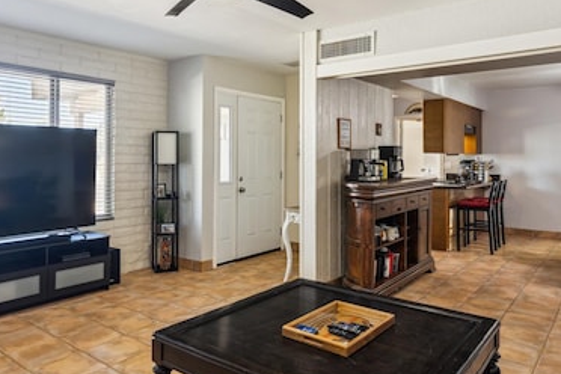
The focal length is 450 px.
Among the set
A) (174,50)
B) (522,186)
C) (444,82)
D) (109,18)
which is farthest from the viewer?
(522,186)

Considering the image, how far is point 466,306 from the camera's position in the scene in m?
4.17

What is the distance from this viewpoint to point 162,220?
5.23 metres

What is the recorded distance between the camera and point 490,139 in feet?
26.6

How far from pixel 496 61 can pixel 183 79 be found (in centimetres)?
339

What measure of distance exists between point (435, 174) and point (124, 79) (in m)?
5.18

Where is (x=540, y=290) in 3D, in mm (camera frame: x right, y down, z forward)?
(2545, 1003, 4669)

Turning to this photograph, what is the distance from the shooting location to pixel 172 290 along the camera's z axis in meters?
4.54

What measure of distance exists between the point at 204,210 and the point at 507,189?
547cm

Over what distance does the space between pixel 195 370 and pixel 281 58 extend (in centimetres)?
404

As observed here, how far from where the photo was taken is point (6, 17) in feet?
12.2

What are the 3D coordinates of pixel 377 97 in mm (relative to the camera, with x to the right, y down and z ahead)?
(1144, -1073, 5406)

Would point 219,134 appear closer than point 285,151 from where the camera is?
Yes

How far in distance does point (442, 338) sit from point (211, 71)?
4039 millimetres

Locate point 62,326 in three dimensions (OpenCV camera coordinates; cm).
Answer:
(-171, 109, 356)

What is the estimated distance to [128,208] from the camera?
514 cm

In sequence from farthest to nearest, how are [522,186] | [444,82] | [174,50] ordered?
[522,186] > [444,82] > [174,50]

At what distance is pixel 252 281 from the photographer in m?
4.91

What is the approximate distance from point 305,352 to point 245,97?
4.25 metres

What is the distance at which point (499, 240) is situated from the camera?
694 cm

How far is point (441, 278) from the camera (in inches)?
203

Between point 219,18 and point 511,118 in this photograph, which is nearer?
point 219,18
